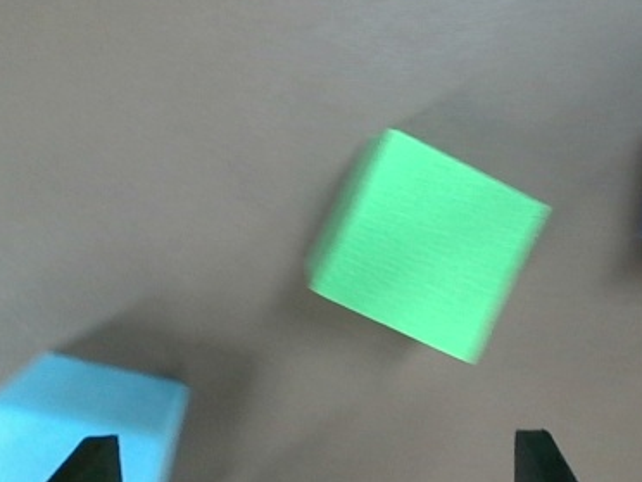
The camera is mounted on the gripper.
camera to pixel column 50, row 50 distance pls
268 millimeters.
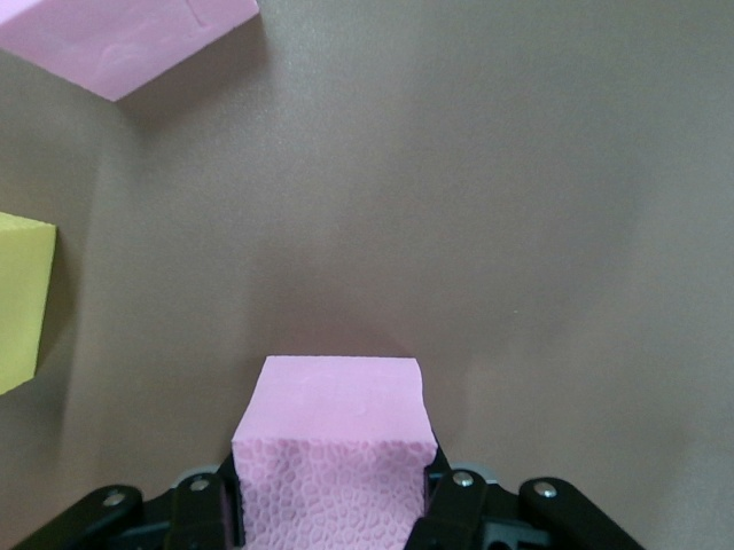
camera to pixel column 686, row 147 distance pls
170 millimeters.
